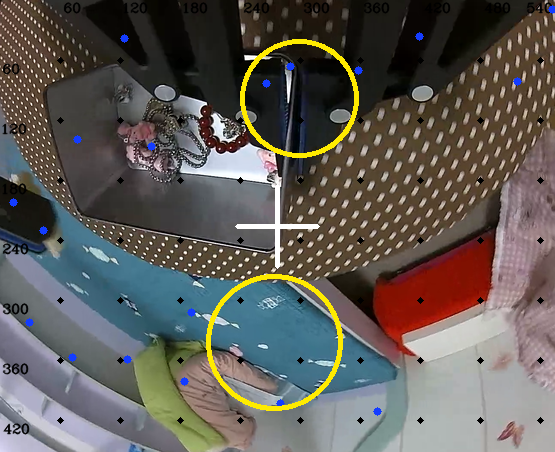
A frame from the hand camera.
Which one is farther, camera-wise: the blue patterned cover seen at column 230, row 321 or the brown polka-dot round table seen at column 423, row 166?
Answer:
the blue patterned cover
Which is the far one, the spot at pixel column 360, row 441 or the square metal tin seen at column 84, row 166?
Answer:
the spot at pixel column 360, row 441
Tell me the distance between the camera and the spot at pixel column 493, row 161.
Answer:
13.5 cm
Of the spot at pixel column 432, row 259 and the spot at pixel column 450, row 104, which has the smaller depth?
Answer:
the spot at pixel column 450, row 104
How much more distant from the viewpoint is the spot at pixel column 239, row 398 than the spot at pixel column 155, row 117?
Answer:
90.4 cm
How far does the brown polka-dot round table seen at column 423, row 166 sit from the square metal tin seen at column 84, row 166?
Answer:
22.9 cm
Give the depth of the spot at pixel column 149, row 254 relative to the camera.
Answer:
26.6 cm
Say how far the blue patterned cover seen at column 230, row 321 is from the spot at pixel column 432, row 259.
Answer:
93.2 cm
